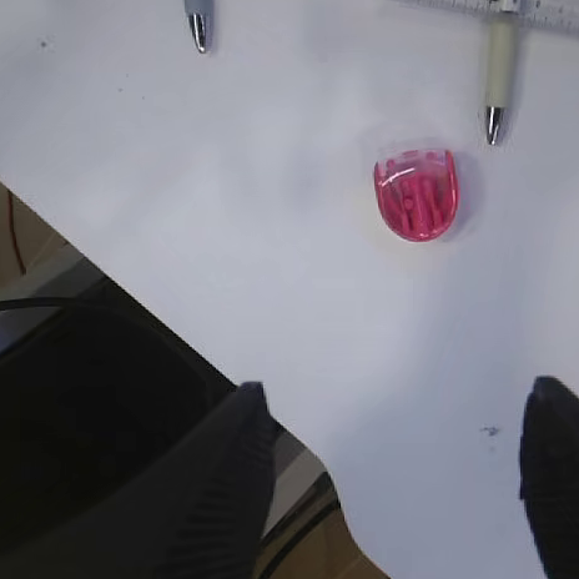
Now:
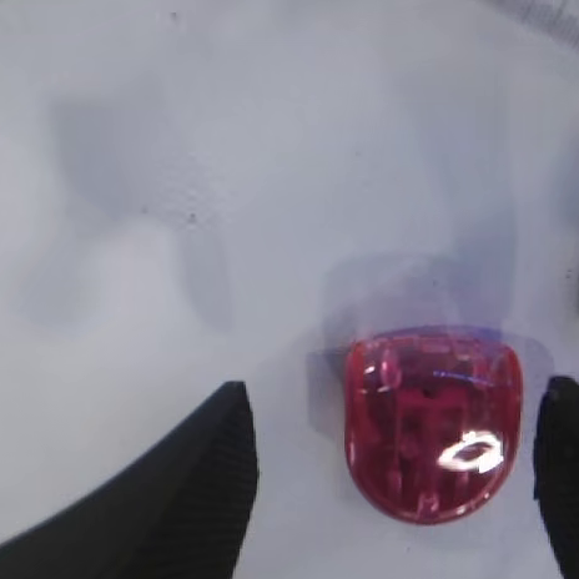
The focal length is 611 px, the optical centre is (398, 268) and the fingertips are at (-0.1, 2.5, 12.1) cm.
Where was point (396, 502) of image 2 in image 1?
[408, 233]
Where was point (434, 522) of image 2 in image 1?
[428, 237]
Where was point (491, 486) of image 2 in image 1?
[451, 213]
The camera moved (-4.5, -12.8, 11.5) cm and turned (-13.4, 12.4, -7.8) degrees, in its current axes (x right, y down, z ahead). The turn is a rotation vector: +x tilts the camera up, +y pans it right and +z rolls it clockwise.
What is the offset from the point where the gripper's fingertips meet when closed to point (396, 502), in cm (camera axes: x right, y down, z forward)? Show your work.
Match in image 1: (408, 233)
Lens distortion: small
Corrected for the turn = (408, 233) rotated by (13.4, -12.4, 7.8) degrees = (287, 75)
Shift in y = 75 - 502 = -427 px
Pixels from centre = 75 - 268 = -193 px
Depth = (focal length × move down - pixels from centre × move ahead) / shift = (611 × (-12.8) - (-193) × 11.5) / (-427) = (-7820.8 - (-2219.5)) / (-427) = -5601.3 / (-427) = 13.1 cm
Right of the camera = (x - centre x) × depth / focal length = (396 - 398) × 13.1 / 611 = 0.0 cm
Down from the camera = (y - centre y) × depth / focal length = (502 - 268) × 13.1 / 611 = 5.0 cm
From the fingertips = (right, down, depth) - fingertips = (0.0, 5.0, 13.1) - (-0.1, 2.5, 12.1) = (0.1, 2.5, 1.0) cm
Would closing now pinch that exact spot? no
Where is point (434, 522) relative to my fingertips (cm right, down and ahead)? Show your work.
Match in image 1: (428, 237)
Lens distortion: small
Corrected for the turn = (428, 237) rotated by (13.4, -12.4, 7.8) degrees = (307, 83)
Shift in y = 83 - 522 = -439 px
Pixels from centre = 83 - 268 = -185 px
Depth = (focal length × move down - pixels from centre × move ahead) / shift = (611 × (-12.8) - (-185) × 11.5) / (-439) = (-7820.8 - (-2127.5)) / (-439) = -5693.3 / (-439) = 13.0 cm
Right of the camera = (x - centre x) × depth / focal length = (434 - 398) × 13.0 / 611 = 0.8 cm
Down from the camera = (y - centre y) × depth / focal length = (522 - 268) × 13.0 / 611 = 5.4 cm
From the fingertips = (right, down, depth) - fingertips = (0.8, 5.4, 13.0) - (-0.1, 2.5, 12.1) = (0.9, 2.9, 0.9) cm
Would closing now pinch that exact spot? no
